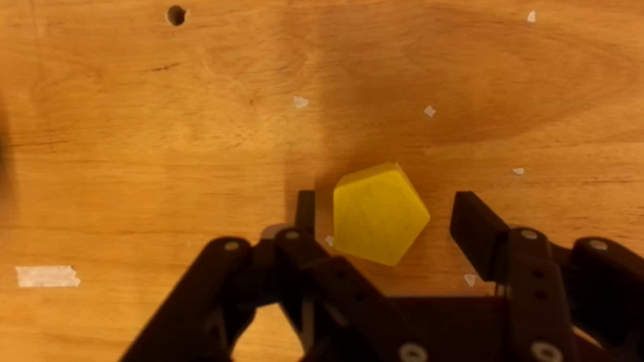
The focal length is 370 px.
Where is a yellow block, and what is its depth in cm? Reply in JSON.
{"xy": [381, 215], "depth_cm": 16.7}
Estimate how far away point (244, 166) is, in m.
0.199
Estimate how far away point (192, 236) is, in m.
0.208
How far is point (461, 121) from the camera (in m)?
0.181
